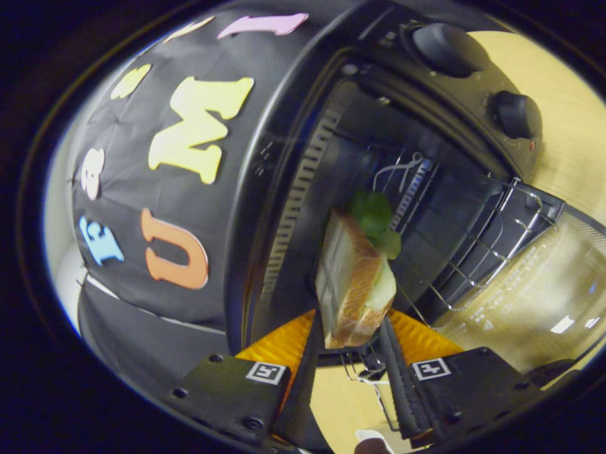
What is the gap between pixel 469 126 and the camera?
0.065 metres

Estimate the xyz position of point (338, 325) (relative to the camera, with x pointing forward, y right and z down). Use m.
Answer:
(0.104, 0.017, 0.066)

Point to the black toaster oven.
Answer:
(379, 157)

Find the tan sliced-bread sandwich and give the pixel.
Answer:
(353, 284)

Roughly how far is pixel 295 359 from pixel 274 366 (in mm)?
15

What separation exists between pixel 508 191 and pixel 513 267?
6.7cm

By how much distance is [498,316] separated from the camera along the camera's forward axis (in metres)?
0.082

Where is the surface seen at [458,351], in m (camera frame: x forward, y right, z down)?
(0.057, 0.070, 0.072)

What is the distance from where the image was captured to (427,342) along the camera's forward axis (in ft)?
0.246

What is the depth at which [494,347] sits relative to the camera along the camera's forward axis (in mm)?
71

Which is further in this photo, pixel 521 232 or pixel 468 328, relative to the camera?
pixel 468 328

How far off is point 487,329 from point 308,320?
5.60 inches

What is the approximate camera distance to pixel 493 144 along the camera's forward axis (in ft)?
0.218

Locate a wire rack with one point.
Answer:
(487, 246)

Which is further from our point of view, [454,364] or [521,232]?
[521,232]

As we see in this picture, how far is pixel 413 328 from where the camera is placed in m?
0.093

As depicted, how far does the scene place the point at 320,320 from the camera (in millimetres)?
124

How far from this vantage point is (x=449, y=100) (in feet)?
0.181

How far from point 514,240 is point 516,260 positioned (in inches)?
0.74
